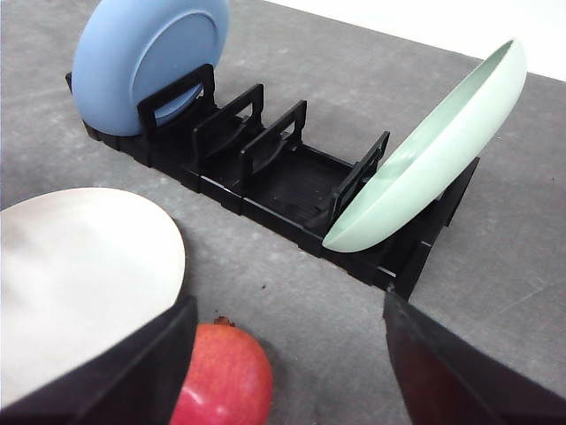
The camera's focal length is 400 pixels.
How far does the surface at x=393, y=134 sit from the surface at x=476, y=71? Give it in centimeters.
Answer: around 17.3 cm
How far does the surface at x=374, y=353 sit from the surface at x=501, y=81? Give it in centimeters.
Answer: around 20.4 cm
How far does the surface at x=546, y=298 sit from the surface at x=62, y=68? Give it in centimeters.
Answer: around 65.5 cm
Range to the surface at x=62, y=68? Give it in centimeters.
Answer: around 57.6 cm
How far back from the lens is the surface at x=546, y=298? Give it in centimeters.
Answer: around 34.0 cm
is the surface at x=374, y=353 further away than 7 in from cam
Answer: yes
